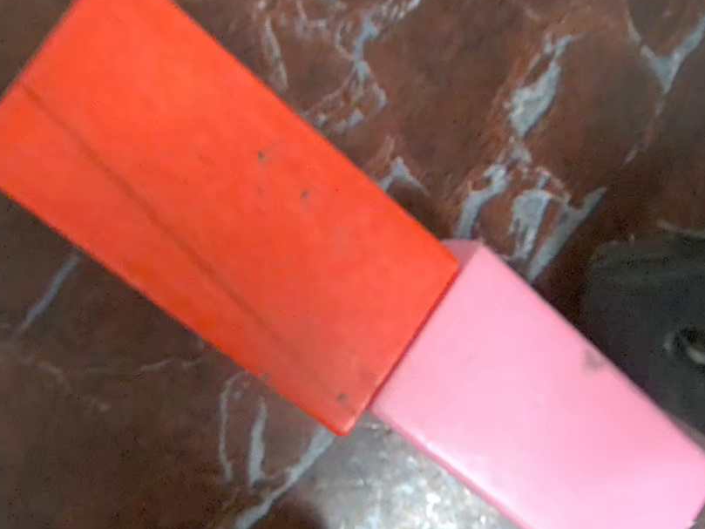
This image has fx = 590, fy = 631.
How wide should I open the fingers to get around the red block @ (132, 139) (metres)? 0.029
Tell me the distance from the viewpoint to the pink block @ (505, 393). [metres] 0.088
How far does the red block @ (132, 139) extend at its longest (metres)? 0.059
